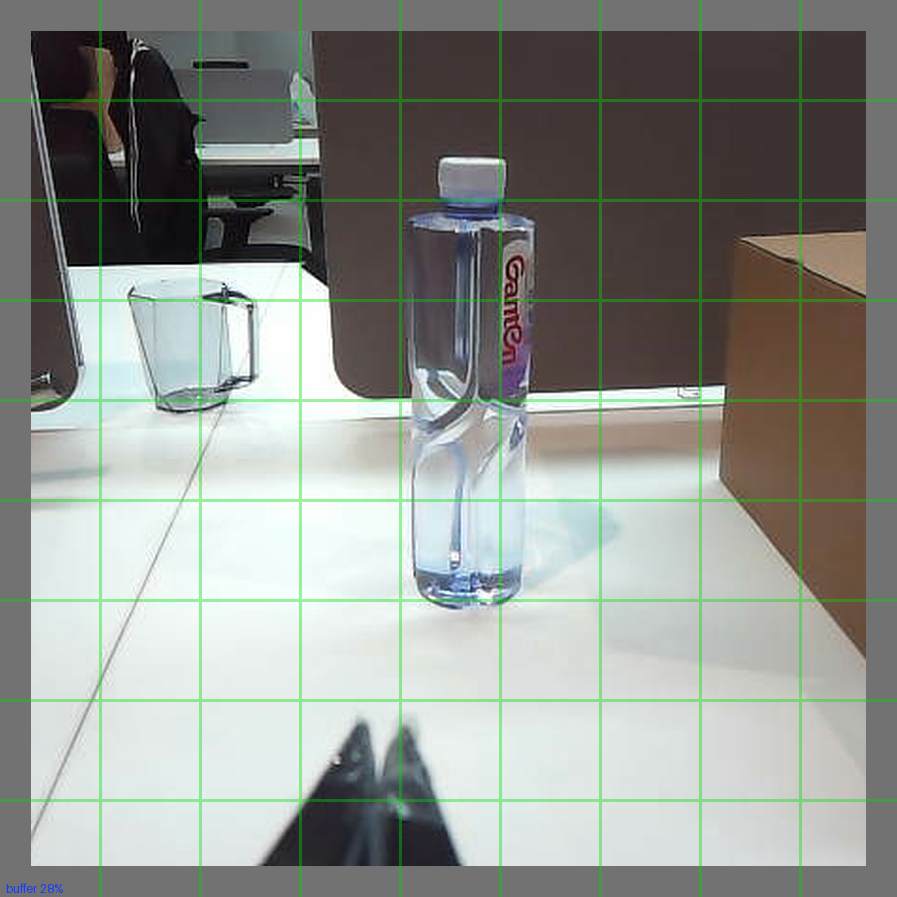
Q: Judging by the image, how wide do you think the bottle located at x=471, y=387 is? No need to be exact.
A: Approx. 6 centimeters
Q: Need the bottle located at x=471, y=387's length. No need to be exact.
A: Approx. 23 centimeters
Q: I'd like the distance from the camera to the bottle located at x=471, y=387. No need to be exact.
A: Approx. 42 centimeters
